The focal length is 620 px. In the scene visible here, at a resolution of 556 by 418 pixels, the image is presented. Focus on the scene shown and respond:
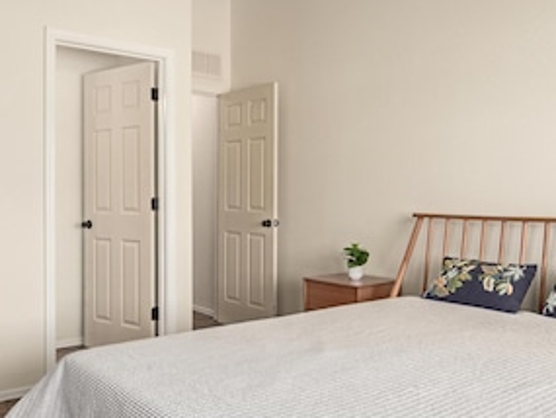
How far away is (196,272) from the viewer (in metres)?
5.67

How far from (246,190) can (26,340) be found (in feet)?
6.71

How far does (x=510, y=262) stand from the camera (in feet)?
10.8

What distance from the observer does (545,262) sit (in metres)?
3.17

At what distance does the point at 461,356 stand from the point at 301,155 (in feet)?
8.60

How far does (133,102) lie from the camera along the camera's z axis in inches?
160

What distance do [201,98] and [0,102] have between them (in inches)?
106

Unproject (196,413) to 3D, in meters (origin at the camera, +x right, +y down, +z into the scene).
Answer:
(-0.21, 0.51, 1.57)

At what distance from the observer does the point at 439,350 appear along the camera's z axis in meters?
2.21

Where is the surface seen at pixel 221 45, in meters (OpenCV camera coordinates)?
(-0.47, -1.36, 5.15)

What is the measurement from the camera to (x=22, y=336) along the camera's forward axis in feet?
11.4

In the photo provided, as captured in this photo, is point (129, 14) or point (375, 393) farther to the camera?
point (129, 14)

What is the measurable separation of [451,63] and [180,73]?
1.70 metres

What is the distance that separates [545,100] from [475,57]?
493 millimetres

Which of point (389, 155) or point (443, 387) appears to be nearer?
point (443, 387)

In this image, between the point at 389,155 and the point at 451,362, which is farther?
the point at 389,155

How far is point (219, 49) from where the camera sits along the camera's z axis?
5136mm

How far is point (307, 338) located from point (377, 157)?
193cm

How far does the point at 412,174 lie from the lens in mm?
3807

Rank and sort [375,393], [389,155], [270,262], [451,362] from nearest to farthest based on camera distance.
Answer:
[375,393] → [451,362] → [389,155] → [270,262]

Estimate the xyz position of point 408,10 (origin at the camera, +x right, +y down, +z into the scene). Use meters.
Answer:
(0.80, -1.22, 3.81)

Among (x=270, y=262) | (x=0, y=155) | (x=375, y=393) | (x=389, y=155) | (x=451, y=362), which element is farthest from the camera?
(x=270, y=262)

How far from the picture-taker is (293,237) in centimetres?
463
